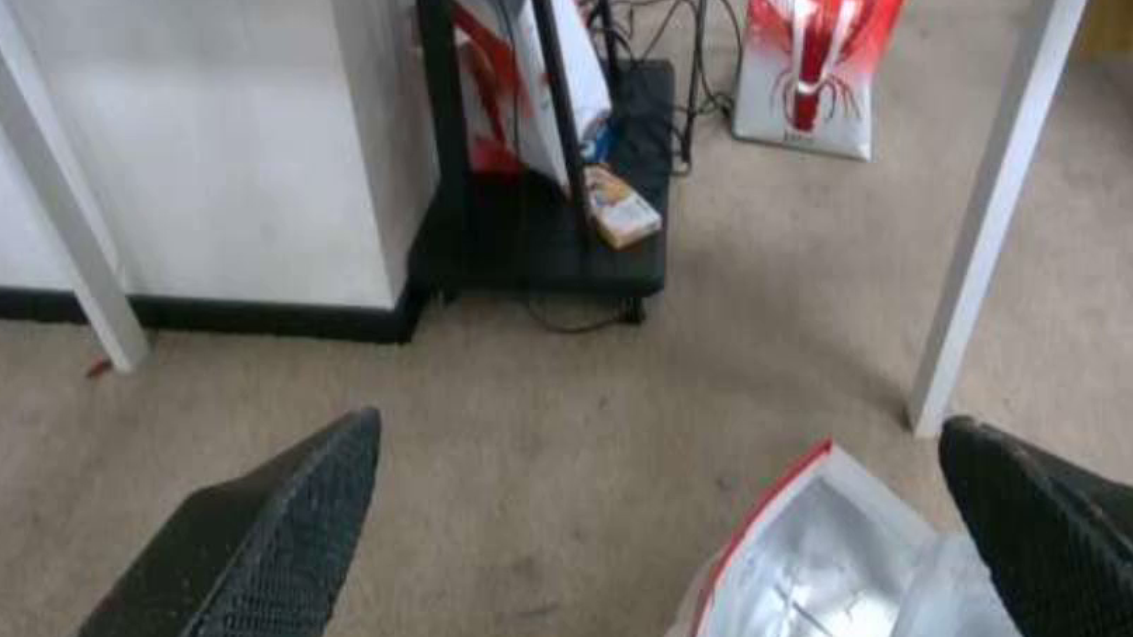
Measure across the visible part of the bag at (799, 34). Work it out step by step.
Physical size ≈ 26.6 cm
Edge pixels: (747, 25), (884, 51)
Apparent size = sqrt((884 - 747)^2 + (51 - 25)^2) = 139 px
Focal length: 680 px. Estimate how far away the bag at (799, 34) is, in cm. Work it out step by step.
Distance = focal length * physical size / apparent size = 680 * 26.6 / 139 = 130.1 cm
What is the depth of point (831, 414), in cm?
99.4
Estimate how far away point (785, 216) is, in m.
1.319
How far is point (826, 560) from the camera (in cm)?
60.1
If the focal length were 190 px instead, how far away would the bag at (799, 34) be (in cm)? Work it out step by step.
Distance = focal length * physical size / apparent size = 190 * 26.6 / 139 = 36.4 cm
